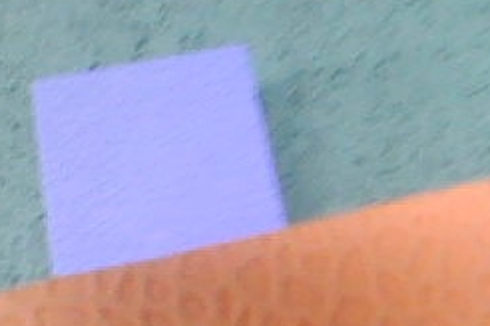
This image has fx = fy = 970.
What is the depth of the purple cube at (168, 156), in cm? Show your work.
Real size ≈ 6.0 cm
Edge pixels: (41, 179), (269, 139)
Size in the image = sqrt((269 - 41)^2 + (179 - 139)^2) = 231 px
Depth = focal length * real size / size in the image = 970 * 6.0 / 231 = 25.2 cm
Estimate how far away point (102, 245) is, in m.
0.244
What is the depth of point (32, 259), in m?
0.310
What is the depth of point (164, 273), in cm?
9.3
